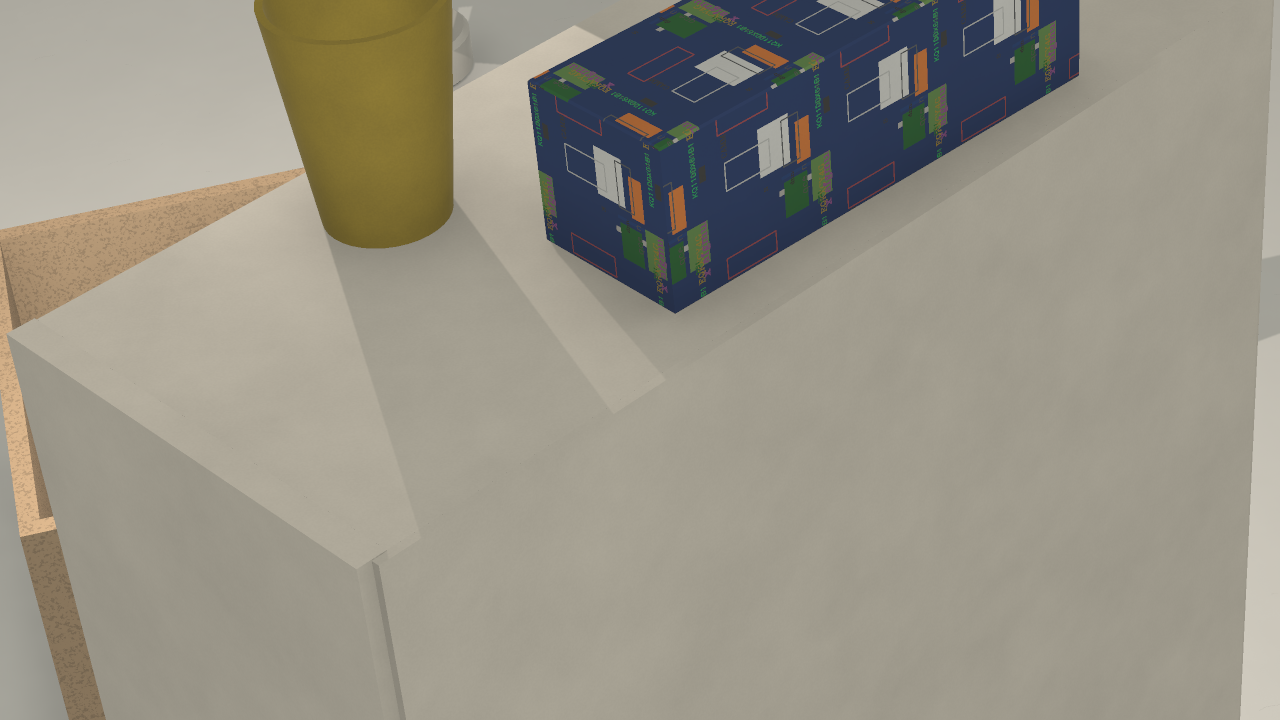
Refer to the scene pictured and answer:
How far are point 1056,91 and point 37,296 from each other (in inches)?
33.97

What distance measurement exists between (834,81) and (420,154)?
14.8 centimetres

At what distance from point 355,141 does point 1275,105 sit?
46.86 inches

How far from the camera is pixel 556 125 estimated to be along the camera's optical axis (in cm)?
103.1

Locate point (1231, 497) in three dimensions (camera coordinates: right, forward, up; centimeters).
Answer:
(26.0, 131.3, -6.0)

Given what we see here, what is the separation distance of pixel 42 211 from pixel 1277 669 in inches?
37.48

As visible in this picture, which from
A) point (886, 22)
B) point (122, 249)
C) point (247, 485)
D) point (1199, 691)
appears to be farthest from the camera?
point (122, 249)

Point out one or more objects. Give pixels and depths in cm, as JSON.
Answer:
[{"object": "box", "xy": [770, 122], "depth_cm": 102.1}]

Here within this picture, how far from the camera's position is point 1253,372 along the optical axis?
50.50 inches

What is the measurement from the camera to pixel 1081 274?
115.5 centimetres

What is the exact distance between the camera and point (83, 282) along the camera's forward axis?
181.2 cm

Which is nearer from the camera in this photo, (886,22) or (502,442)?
(502,442)

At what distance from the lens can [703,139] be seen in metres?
1.001

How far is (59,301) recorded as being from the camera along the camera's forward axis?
181.5 centimetres

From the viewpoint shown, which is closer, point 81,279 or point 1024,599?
point 1024,599

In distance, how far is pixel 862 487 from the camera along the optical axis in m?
1.106

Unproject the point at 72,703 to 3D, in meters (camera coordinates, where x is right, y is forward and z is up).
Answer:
(-0.307, 1.621, -0.186)

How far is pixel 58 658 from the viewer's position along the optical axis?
1601mm
